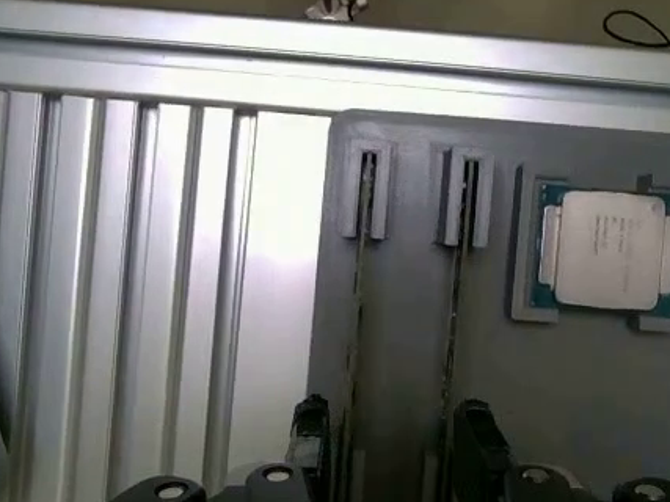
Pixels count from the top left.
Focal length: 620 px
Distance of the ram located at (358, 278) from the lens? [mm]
226 mm.
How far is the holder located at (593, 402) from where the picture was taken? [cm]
23.5 cm.
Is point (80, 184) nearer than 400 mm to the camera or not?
Yes.
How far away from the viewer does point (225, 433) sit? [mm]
251 mm.
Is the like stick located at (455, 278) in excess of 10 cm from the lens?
Yes.
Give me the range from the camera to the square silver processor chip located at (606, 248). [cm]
22.0 cm.
